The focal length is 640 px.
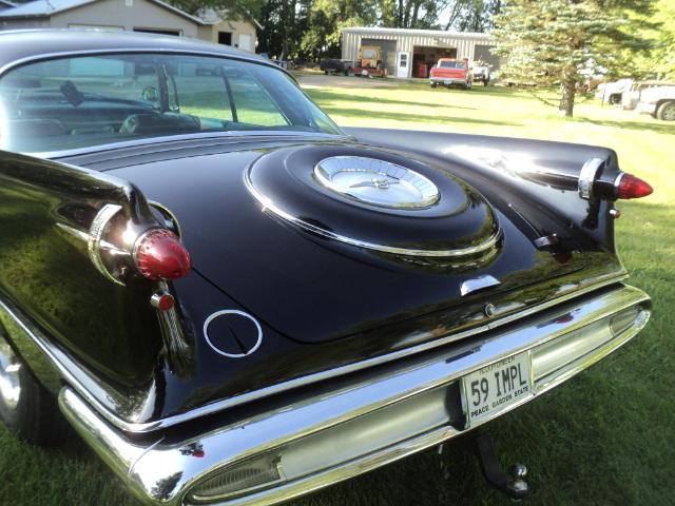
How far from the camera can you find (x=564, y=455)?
2.43 meters

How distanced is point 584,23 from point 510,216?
15278 millimetres

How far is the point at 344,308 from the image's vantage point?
5.29 feet

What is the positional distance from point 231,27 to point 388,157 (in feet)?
125

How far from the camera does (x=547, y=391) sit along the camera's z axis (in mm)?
1992

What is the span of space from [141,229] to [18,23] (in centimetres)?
2918

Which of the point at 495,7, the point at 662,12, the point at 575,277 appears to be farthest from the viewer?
the point at 495,7

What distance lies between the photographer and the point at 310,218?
70.4 inches

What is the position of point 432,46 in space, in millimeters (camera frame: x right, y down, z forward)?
(7000, -15121, 46750)

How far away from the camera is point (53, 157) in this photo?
82.7 inches

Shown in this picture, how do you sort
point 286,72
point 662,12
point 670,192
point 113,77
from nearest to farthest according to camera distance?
point 113,77, point 286,72, point 670,192, point 662,12

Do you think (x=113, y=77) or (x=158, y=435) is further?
(x=113, y=77)

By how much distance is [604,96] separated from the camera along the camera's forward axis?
2552 centimetres

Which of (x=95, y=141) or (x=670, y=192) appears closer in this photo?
(x=95, y=141)

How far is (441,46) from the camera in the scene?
46.5m

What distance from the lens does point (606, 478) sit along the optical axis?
2.31 meters

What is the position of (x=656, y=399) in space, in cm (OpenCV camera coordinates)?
(141, 65, 282)

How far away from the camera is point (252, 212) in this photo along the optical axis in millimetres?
1817

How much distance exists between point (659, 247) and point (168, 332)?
4627 millimetres

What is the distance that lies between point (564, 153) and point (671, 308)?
71.3 inches

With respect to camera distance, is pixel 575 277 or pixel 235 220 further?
pixel 575 277

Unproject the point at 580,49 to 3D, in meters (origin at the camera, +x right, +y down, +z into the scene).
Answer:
(6.31, -5.30, 16.55)

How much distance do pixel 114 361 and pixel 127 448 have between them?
21 centimetres
